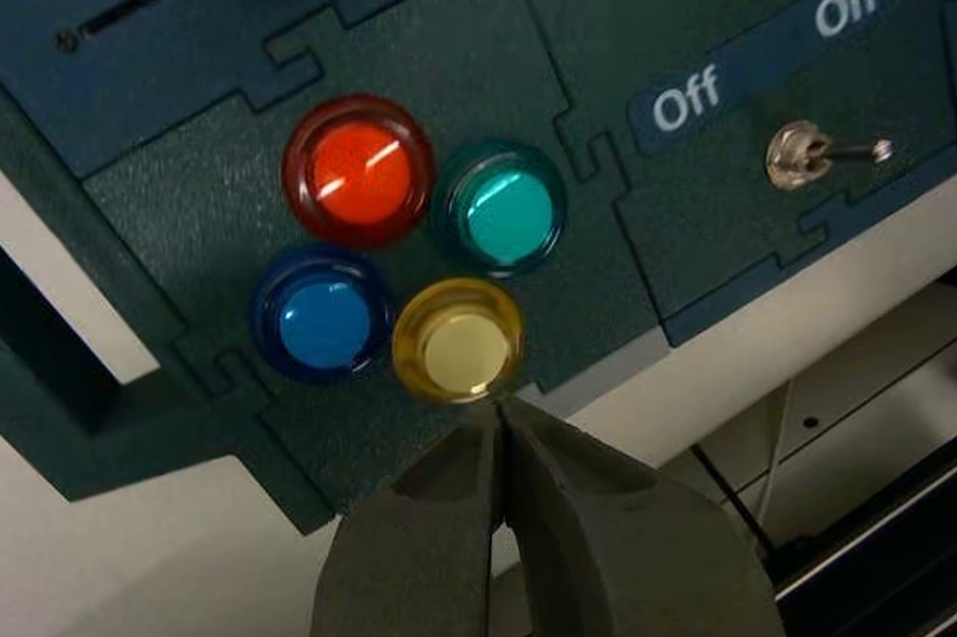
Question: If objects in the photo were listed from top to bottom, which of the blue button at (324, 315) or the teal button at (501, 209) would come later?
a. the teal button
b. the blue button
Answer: b. the blue button

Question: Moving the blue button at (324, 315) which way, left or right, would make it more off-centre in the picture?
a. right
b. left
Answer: b. left

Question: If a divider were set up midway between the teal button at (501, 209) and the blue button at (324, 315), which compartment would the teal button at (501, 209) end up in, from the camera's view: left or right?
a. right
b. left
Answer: a. right

